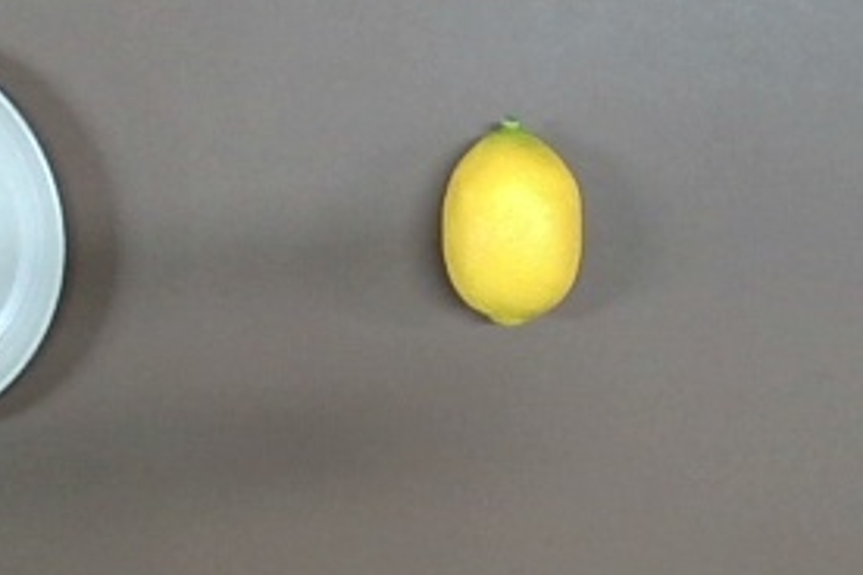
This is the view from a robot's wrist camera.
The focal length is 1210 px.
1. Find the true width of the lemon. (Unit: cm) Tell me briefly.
The estimated width of the lemon is 6.2 cm.
